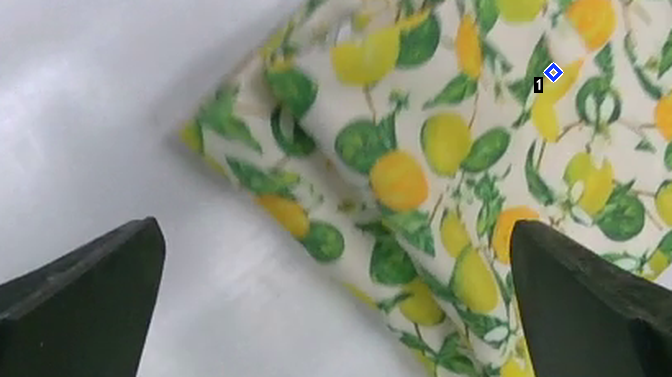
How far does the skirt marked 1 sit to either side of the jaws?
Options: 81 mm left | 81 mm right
81 mm right
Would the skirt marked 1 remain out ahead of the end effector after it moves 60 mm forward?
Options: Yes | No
Yes
